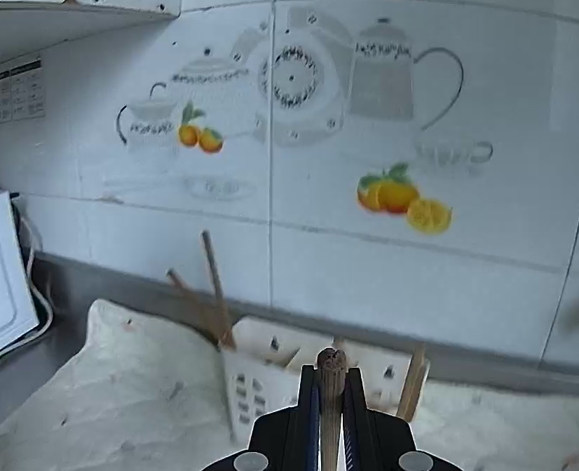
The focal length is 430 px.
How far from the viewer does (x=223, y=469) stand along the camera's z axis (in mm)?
72

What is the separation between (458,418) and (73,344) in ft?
1.968

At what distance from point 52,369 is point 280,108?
0.511 meters

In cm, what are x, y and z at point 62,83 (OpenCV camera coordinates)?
(-34.6, -23.5, 56.4)

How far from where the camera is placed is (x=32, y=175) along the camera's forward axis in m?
0.658

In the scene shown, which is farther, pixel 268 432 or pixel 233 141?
pixel 233 141

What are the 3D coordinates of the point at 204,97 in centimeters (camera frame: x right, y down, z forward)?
(-10.0, -16.0, 47.8)

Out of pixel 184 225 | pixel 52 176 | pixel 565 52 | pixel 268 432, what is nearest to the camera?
pixel 268 432

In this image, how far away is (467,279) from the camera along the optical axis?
0.421m

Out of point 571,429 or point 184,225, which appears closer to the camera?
point 571,429

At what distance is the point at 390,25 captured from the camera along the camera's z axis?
37.4cm

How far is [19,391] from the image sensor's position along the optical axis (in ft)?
1.719

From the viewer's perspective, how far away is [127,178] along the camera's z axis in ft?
1.852

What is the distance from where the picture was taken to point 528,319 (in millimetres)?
404

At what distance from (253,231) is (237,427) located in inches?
8.80

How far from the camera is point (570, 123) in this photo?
13.04 inches

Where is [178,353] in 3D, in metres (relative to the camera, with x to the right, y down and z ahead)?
(-0.155, 0.160, 0.567)

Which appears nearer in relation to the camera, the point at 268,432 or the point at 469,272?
the point at 268,432

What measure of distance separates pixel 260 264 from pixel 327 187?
0.132 m

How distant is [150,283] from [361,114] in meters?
0.375

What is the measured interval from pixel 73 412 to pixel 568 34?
27.62 inches

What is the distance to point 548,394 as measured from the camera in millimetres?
385

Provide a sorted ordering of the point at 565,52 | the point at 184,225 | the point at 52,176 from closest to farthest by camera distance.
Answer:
the point at 565,52 < the point at 184,225 < the point at 52,176
